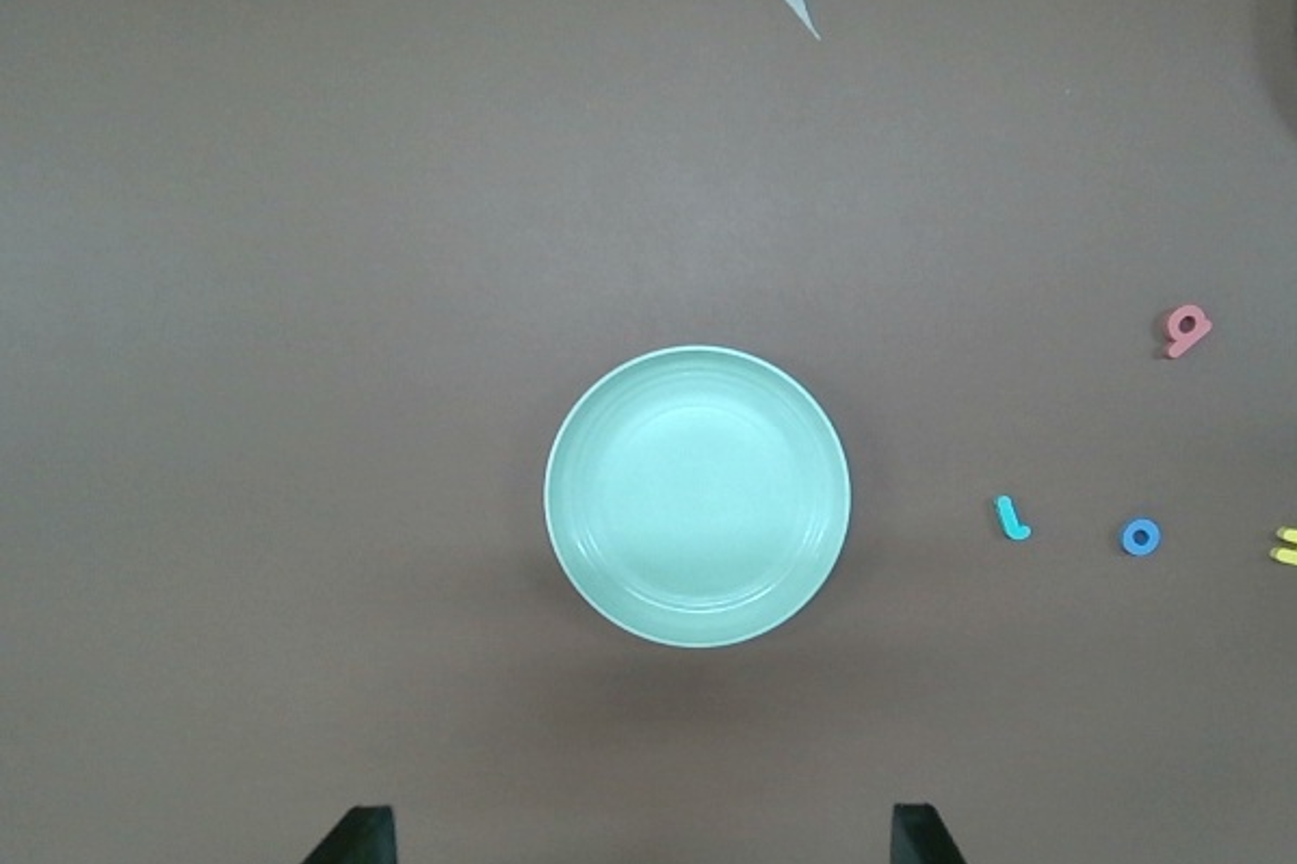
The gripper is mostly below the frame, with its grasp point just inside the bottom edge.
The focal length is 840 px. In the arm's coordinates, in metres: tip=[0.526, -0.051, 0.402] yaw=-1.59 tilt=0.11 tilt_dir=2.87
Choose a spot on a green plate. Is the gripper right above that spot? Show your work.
Green plate: at (696, 486)
Spot straight below the gripper: (701, 480)
Gap right in the image ≈ -0.004 m
Gap up in the image ≈ -0.003 m
Image right, in the arm's axes = (cos(yaw), sin(yaw)) = (cos(-1.59), sin(-1.59)) = (-0.019, -1.000)
Image up, in the arm's axes = (-sin(yaw), cos(yaw)) = (1.000, -0.019)
Move = gap right × image right + gap up × image up = -0.004 × (-0.019, -1.000) + (-0.003) × (1.000, -0.019) = (-0.003, 0.004) m
Goal = tip + move = (0.526, -0.051) + (-0.003, 0.004) = (0.523, -0.047) m
Distance to move = √((-0.003)² + 0.004²) = 0.005 m
Lined up (within 0.02 m)? 0.005 < 0.02, so yes
